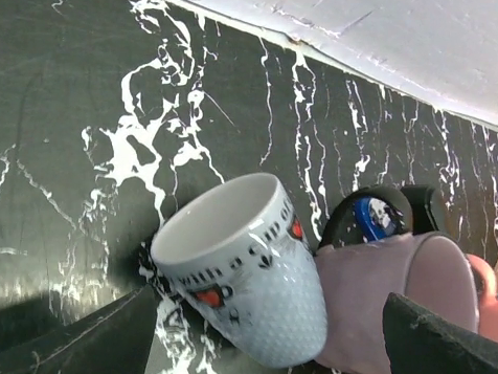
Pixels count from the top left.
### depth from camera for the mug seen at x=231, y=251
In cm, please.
16.3cm

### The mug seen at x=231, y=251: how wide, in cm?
5.8cm

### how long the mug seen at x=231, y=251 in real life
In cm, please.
9.8cm

